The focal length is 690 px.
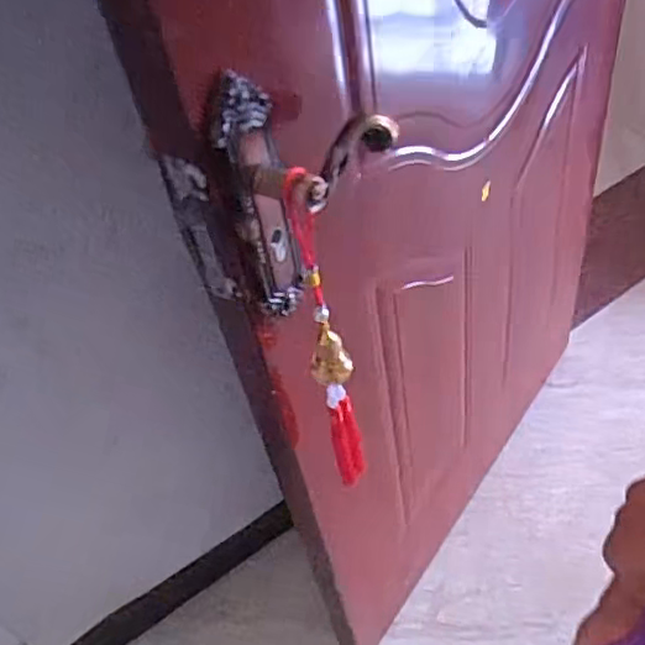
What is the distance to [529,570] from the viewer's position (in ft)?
3.937

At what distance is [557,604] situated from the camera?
115.6cm

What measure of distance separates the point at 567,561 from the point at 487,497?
0.173 metres

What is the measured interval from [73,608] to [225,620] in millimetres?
262

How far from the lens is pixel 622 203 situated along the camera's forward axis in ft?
6.526

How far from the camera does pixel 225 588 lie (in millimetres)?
1211

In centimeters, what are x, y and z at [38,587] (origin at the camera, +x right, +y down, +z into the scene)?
(-42.5, 39.7, 103.3)

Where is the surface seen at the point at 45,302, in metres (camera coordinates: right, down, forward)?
(-0.304, -0.022, 0.756)

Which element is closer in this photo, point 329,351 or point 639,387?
point 329,351

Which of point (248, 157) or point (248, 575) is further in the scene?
point (248, 575)

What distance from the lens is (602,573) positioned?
119.7cm

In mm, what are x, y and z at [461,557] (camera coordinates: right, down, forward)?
(246, 416, 1220)

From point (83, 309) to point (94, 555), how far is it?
19.15 inches

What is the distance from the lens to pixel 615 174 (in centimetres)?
190.9

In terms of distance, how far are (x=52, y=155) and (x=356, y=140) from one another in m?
0.341

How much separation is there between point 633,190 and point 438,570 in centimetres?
135.3

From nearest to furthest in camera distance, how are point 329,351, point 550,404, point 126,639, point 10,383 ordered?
point 329,351 → point 10,383 → point 126,639 → point 550,404

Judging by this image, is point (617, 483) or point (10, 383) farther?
point (617, 483)

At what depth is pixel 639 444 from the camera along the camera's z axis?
1343mm

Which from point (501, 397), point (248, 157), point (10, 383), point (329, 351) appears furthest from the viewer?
point (501, 397)

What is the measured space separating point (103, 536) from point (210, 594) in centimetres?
24.1

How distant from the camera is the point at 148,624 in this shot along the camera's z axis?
1181 mm

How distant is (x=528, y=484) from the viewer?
129.9 cm
